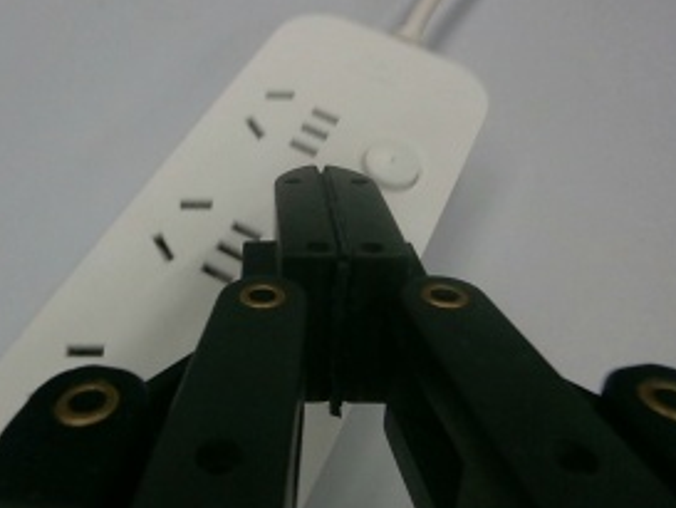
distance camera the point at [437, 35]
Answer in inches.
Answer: 8.5
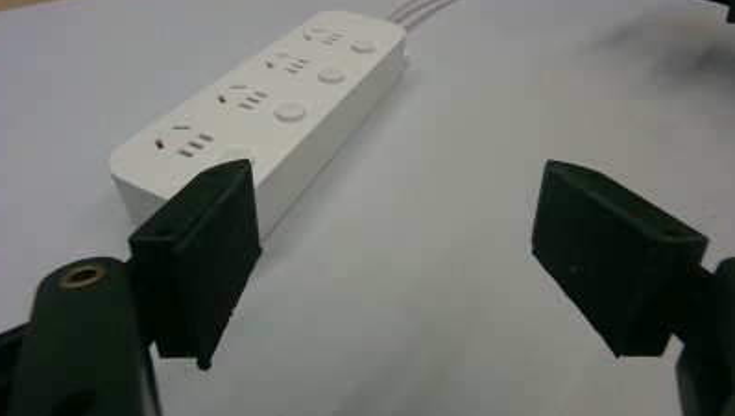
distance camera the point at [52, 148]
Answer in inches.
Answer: 8.7
